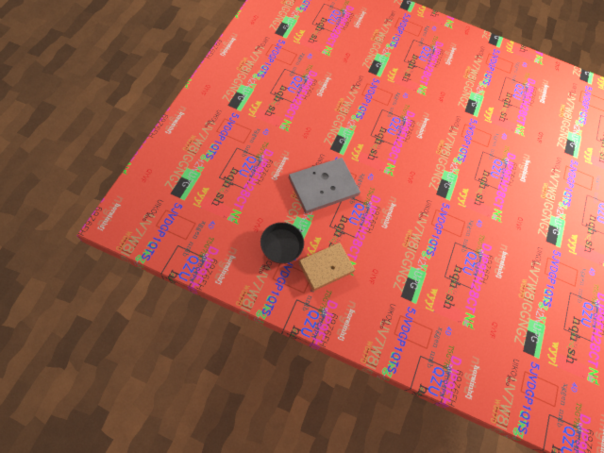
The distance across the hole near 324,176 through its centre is 0.5 inches.
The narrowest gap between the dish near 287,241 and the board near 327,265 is 0.2 inches.
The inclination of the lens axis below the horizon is 65°.
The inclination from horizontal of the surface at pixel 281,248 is 0°.
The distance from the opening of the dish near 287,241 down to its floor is 0.6 inches.
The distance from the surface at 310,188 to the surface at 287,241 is 3.9 inches.
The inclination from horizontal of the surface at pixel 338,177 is 0°.
